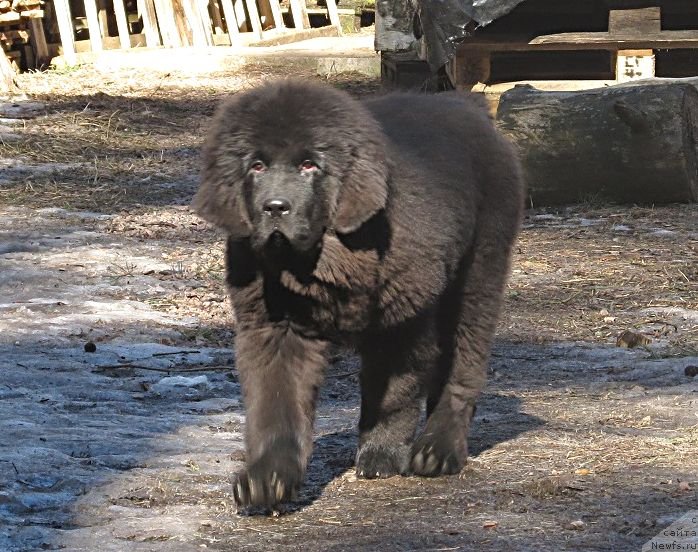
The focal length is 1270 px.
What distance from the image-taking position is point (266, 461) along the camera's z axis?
458cm

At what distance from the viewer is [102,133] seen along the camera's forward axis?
1360 cm

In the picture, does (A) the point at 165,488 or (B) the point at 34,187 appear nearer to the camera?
(A) the point at 165,488

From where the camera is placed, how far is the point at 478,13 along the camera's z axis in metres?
12.1

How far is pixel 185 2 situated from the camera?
19.3 metres

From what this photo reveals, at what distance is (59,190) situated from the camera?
11305 millimetres

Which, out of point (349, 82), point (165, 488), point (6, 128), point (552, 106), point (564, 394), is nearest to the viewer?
point (165, 488)

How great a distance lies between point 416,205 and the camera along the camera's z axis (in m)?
4.94

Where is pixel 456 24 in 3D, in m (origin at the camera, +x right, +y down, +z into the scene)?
(1.03, -2.40, 12.15)

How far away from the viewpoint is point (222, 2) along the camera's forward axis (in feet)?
66.2

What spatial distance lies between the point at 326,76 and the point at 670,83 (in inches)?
309

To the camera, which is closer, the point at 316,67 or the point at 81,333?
the point at 81,333

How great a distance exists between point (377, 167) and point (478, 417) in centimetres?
189

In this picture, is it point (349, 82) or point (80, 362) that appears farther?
point (349, 82)

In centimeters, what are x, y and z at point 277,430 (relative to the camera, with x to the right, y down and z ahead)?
(-26, 56, 465)

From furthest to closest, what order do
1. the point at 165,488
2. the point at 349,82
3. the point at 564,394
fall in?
the point at 349,82
the point at 564,394
the point at 165,488

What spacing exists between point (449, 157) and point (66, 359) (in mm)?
2689

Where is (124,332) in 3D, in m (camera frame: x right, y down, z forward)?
(-1.33, 0.33, 7.52)

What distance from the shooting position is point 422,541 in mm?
4250

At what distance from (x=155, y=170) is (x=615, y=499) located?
8.47 metres

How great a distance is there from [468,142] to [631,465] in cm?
157

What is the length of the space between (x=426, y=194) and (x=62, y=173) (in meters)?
7.56

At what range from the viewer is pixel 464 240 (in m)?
5.27
